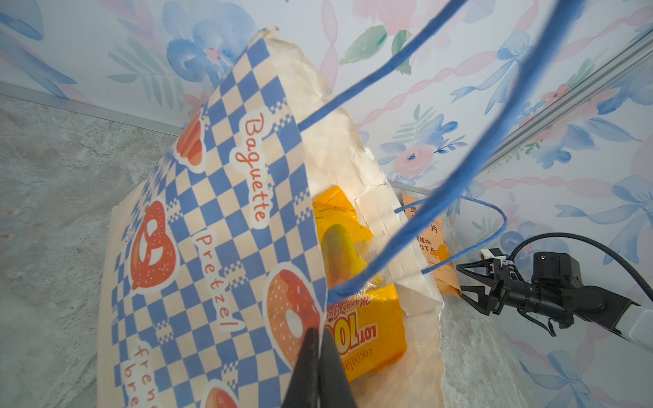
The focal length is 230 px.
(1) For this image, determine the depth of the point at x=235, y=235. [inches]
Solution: 5.2 inches
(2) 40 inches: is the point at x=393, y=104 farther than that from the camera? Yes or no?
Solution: no
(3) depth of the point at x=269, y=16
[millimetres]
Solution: 339 millimetres
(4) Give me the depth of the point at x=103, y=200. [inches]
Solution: 12.2 inches
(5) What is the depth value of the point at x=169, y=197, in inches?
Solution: 6.0 inches
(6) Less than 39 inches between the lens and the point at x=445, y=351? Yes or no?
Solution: yes
